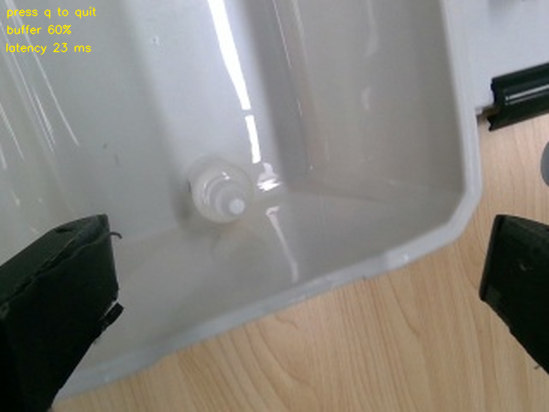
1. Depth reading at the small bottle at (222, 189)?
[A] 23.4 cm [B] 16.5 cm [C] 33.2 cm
A
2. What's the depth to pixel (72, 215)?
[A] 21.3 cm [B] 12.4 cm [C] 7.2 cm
A
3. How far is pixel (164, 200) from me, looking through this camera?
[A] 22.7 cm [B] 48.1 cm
A
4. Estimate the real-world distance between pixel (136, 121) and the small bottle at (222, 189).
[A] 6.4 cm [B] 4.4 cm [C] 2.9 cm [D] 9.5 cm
A
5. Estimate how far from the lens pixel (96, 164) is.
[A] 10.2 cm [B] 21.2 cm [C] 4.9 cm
B
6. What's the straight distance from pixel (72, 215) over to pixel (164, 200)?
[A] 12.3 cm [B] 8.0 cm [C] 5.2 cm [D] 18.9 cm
C
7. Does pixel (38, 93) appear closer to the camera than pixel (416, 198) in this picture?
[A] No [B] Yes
A
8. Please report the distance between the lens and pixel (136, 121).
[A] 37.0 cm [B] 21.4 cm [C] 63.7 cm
B
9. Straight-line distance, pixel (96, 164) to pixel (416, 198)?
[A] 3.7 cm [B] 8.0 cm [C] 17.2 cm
C
